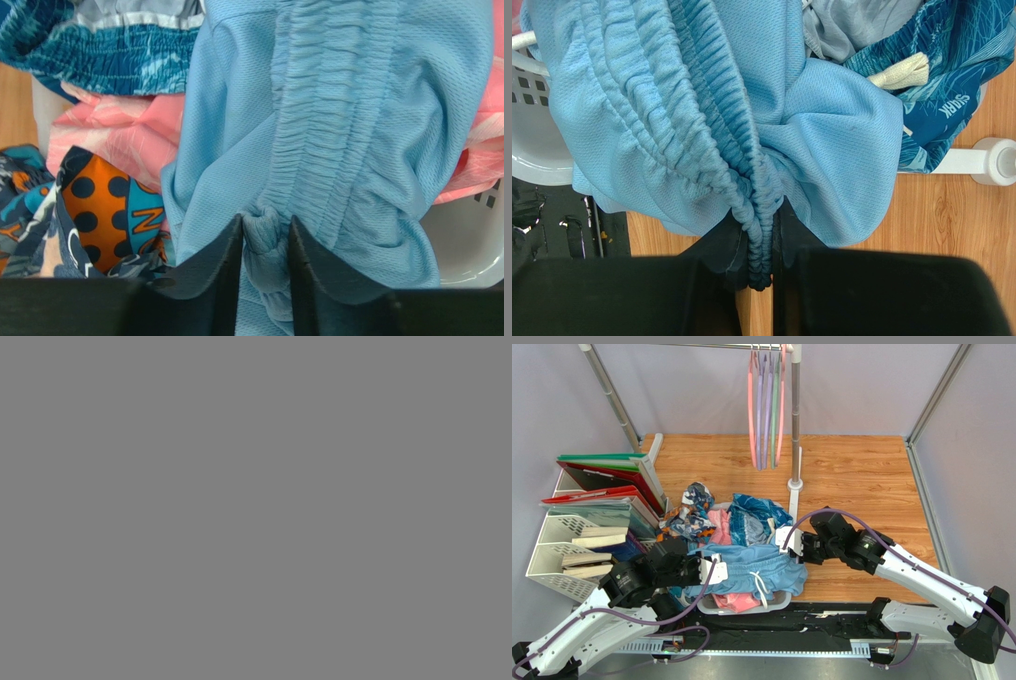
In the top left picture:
Query: Q: how far are the fingertips from the shorts located at column 341, row 111, in centimeters? No need to be exact. Tell me briefly.
Result: My estimate: 6 cm.
